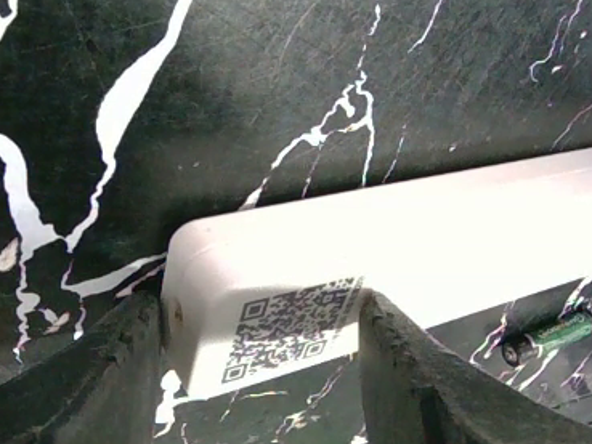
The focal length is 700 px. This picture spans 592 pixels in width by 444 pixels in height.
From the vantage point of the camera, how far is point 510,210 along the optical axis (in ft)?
0.531

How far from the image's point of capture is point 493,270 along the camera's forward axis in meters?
0.169

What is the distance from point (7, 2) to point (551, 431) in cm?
8.5

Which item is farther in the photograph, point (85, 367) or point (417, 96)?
point (417, 96)

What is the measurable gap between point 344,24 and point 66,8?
0.049 metres

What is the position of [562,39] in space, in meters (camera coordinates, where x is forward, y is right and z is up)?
(0.155, 0.059, 0.040)

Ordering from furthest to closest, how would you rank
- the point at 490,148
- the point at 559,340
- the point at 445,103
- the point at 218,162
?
the point at 559,340
the point at 490,148
the point at 445,103
the point at 218,162

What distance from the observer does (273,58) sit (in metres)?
0.119

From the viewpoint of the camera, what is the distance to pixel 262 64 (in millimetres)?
119

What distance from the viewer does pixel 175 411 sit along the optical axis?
7.36 inches

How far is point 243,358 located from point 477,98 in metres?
0.076

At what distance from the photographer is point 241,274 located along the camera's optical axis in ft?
0.411

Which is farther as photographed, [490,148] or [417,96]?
[490,148]

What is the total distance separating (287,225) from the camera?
137mm

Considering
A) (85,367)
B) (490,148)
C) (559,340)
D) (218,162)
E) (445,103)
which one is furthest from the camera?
(559,340)

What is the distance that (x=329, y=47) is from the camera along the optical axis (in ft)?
0.405

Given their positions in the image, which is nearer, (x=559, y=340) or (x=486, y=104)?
(x=486, y=104)

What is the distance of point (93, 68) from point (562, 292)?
0.212 m

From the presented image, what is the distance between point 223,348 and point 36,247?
0.131 feet

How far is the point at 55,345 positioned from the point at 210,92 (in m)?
0.066

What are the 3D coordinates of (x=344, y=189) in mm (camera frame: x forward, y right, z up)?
(154, 11, 7)

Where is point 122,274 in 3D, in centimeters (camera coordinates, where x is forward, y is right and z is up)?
(13.9, -3.5, -1.1)

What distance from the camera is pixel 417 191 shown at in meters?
0.157
